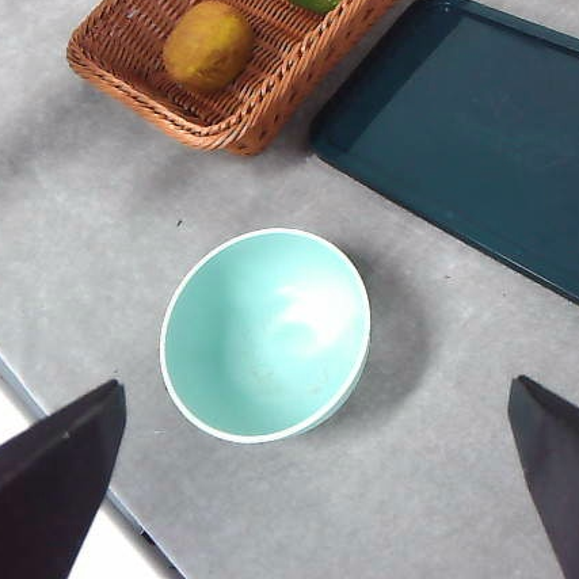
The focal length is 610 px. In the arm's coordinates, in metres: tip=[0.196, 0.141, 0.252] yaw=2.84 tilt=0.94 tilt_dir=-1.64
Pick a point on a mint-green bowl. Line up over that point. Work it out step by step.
Mint-green bowl: pixel (266, 331)
Where the gripper would land: (449, 529)
Error right in the image ≈ -0.102 m
Error up in the image ≈ 0.115 m
Image right, in the arm's axes = (cos(yaw), sin(yaw)) = (cos(2.84), sin(2.84)) = (-0.955, 0.297)
Image up, in the arm's axes = (-sin(yaw), cos(yaw)) = (-0.297, -0.955)
Move = error right × image right + error up × image up = -0.102 × (-0.955, 0.297) + 0.115 × (-0.297, -0.955) = (0.063, -0.140) m
New position = tip + move = (0.196, 0.141) + (0.063, -0.140) = (0.259, 0.001) m
Length of the move = √(0.063² + (-0.140)²) = 0.154 m
Lined up before moving (within 0.02 m)? 0.154 ≥ 0.02, so no
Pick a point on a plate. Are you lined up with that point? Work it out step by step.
Plate: pixel (537, 145)
Where the gripper would land: (449, 529)
Error right in the image ≈ 0.080 m
Error up in the image ≈ 0.221 m
Image right, in the arm's axes = (cos(yaw), sin(yaw)) = (cos(2.84), sin(2.84)) = (-0.955, 0.297)
Image up, in the arm's axes = (-sin(yaw), cos(yaw)) = (-0.297, -0.955)
Move = error right × image right + error up × image up = 0.080 × (-0.955, 0.297) + 0.221 × (-0.297, -0.955) = (-0.142, -0.187) m
New position = tip + move = (0.196, 0.141) + (-0.142, -0.187) = (0.054, -0.046) m
Length of the move = √((-0.142)² + (-0.187)²) = 0.235 m
Lined up (within 0.02 m)? 0.235 ≥ 0.02, so no
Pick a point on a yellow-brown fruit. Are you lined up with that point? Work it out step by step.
Yellow-brown fruit: pixel (208, 46)
Where the gripper would land: (449, 529)
Error right in the image ≈ -0.133 m
Error up in the image ≈ 0.317 m
Image right, in the arm's axes = (cos(yaw), sin(yaw)) = (cos(2.84), sin(2.84)) = (-0.955, 0.297)
Image up, in the arm's axes = (-sin(yaw), cos(yaw)) = (-0.297, -0.955)
Move = error right × image right + error up × image up = -0.133 × (-0.955, 0.297) + 0.317 × (-0.297, -0.955) = (0.033, -0.342) m
New position = tip + move = (0.196, 0.141) + (0.033, -0.342) = (0.229, -0.201) m
Length of the move = √(0.033² + (-0.342)²) = 0.344 m
Lined up (within 0.02 m)? 0.344 ≥ 0.02, so no
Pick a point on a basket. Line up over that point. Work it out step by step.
Basket: pixel (239, 132)
Where the gripper would land: (449, 529)
Error right in the image ≈ -0.100 m
Error up in the image ≈ 0.225 m
Image right, in the arm's axes = (cos(yaw), sin(yaw)) = (cos(2.84), sin(2.84)) = (-0.955, 0.297)
Image up, in the arm's axes = (-sin(yaw), cos(yaw)) = (-0.297, -0.955)
Move = error right × image right + error up × image up = -0.100 × (-0.955, 0.297) + 0.225 × (-0.297, -0.955) = (0.029, -0.245) m
New position = tip + move = (0.196, 0.141) + (0.029, -0.245) = (0.225, -0.104) m
Length of the move = √(0.029² + (-0.245)²) = 0.247 m
Lined up before moving (within 0.02 m)? 0.247 ≥ 0.02, so no
